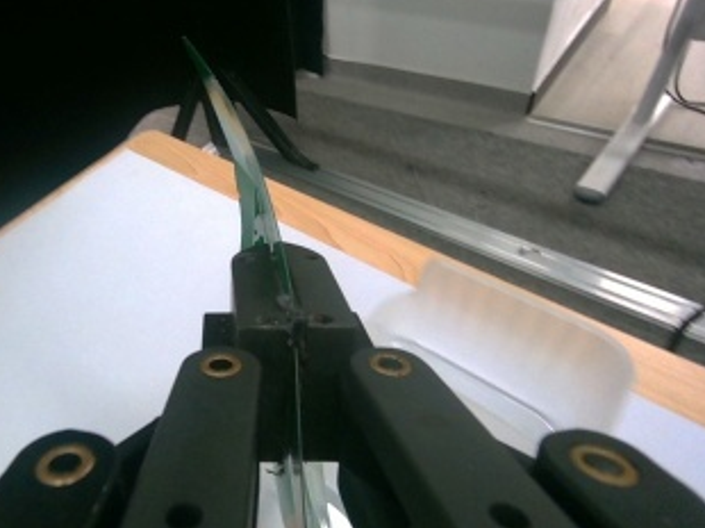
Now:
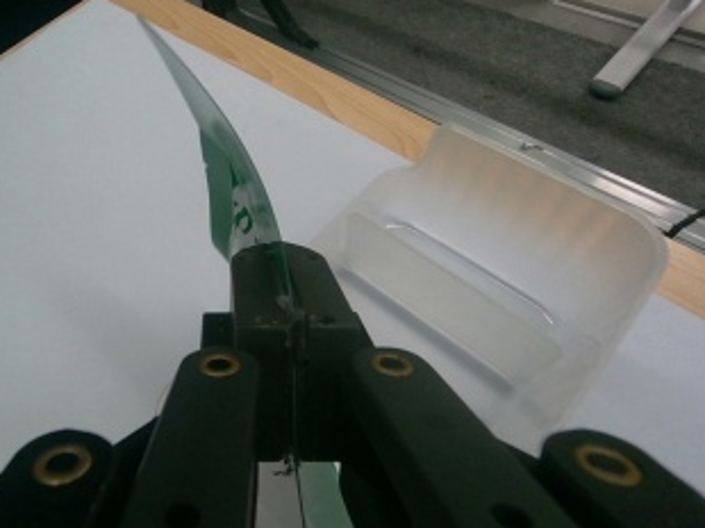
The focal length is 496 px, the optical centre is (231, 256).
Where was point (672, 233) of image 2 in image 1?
[681, 328]
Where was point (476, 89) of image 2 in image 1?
[469, 200]
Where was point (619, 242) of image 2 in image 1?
[594, 356]
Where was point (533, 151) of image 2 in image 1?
[531, 254]
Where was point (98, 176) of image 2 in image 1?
[131, 307]
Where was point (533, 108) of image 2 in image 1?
[525, 214]
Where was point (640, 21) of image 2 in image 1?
[609, 134]
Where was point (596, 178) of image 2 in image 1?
[598, 278]
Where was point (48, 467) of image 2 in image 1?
on the gripper
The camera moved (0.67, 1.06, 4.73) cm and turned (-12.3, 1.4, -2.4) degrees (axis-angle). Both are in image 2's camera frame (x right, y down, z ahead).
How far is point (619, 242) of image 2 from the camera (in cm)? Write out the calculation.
In image 1: (594, 356)
Lens distortion: small
Without the rotation = (594, 356) rotated by (12.3, -1.4, 2.4) degrees = (566, 262)
Shift in x = 566 - 619 = -53 px
Pixels from centre = 566 - 231 = 335 px
Depth = (focal length * move right - pixels from centre * move ahead) / shift = (496 * 0.67 - 335 * 4.73) / (-53) = (332.32 - 1584.55) / (-53) = -1252.23 / (-53) = 23.6 cm
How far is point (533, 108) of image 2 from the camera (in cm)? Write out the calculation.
In image 1: (525, 214)
Lens distortion: small
Without the rotation = (525, 214) rotated by (12.3, -1.4, 2.4) degrees = (524, 117)
Shift in x = 524 - 533 = -9 px, too small to triangulate
Depth by eye ~ 114.4 cm
